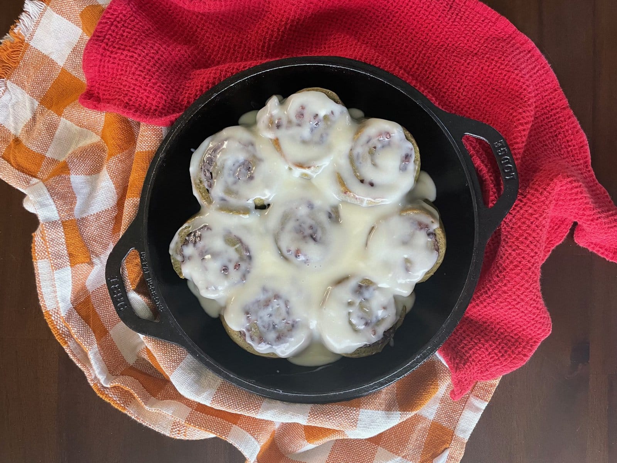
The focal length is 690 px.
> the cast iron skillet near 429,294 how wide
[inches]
approximately 12.3 inches
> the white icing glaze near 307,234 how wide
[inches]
approximately 9.4 inches
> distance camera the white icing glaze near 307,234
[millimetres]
approximately 613 millimetres
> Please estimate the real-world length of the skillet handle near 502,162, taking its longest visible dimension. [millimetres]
approximately 91 millimetres
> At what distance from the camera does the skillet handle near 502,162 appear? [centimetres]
approximately 58.9 centimetres
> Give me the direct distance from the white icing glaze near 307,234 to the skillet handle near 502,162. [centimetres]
approximately 17.9 centimetres
